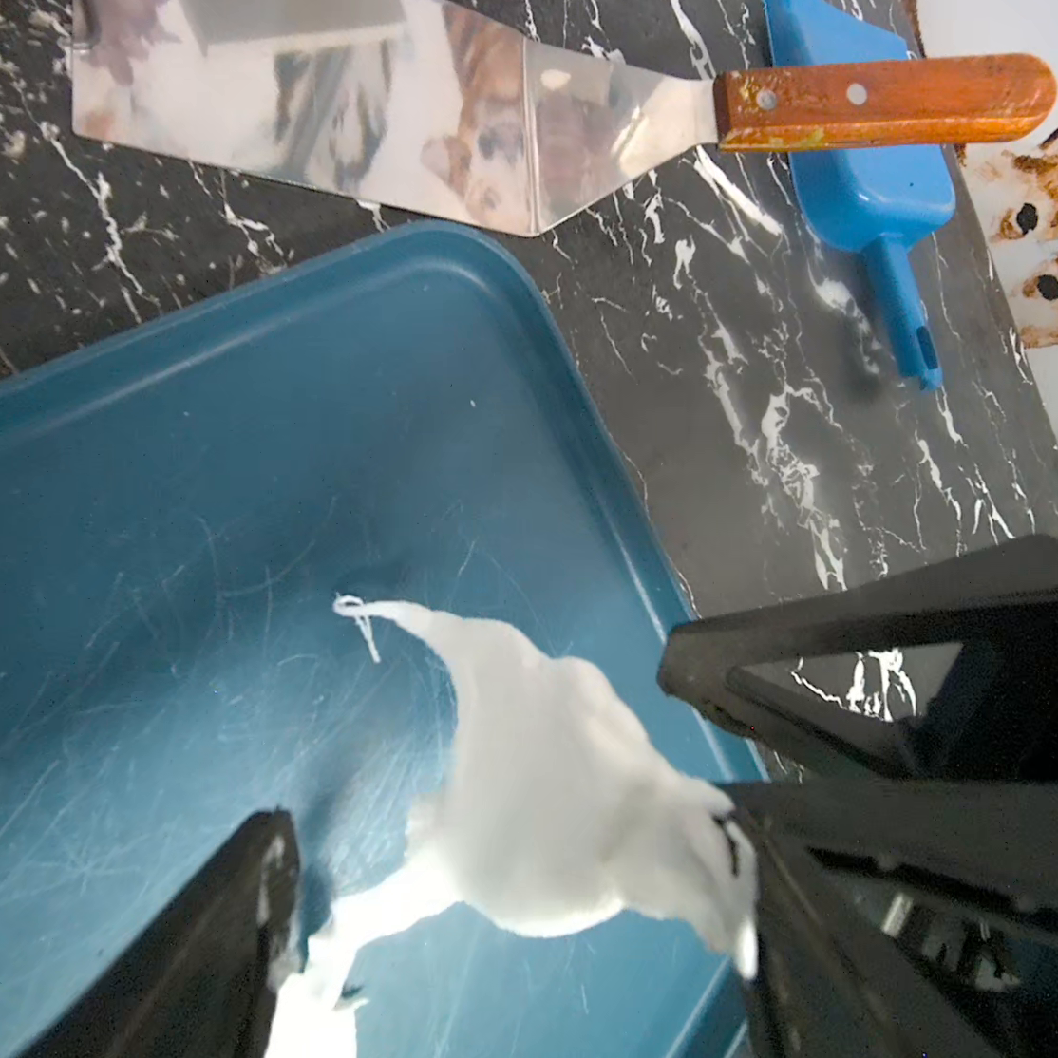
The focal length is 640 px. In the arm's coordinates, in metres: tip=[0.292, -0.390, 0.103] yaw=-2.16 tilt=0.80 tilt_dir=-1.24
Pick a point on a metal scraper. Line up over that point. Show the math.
Metal scraper: pixel (264, 60)
Where the gripper would land: (345, 735)
Gap right in the picture ≈ -0.027 m
Gap up in the picture ≈ 0.170 m
Picture right, in the arm's axes = (cos(yaw), sin(yaw)) = (cos(-2.16), sin(-2.16)) = (-0.556, -0.831)
Picture up, in the arm's axes = (-sin(yaw), cos(yaw)) = (0.831, -0.556)
Move = gap right × picture right + gap up × picture up = -0.027 × (-0.556, -0.831) + 0.170 × (0.831, -0.556) = (0.156, -0.072) m
New position = tip + move = (0.292, -0.390) + (0.156, -0.072) = (0.448, -0.462) m
Distance to move = √(0.156² + (-0.072)²) = 0.172 m
Lined up before moving (within 0.02 m)? 0.172 ≥ 0.02, so no
